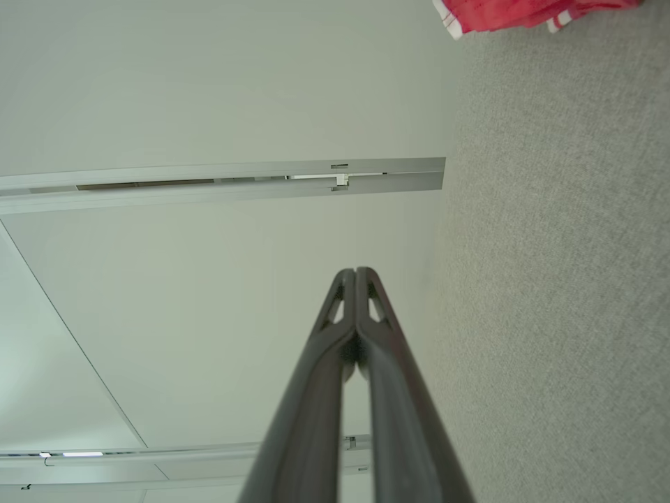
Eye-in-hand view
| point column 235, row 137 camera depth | 676mm |
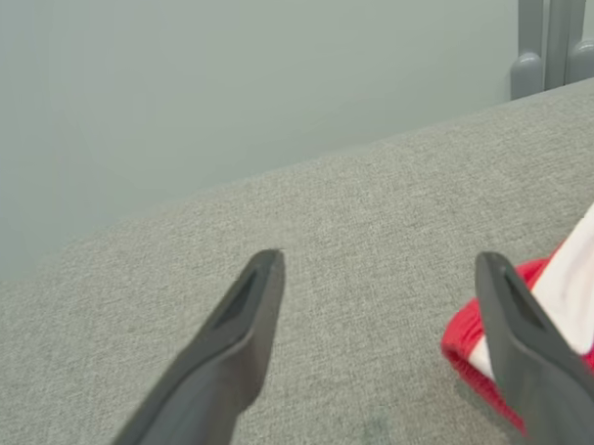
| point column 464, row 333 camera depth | 127mm |
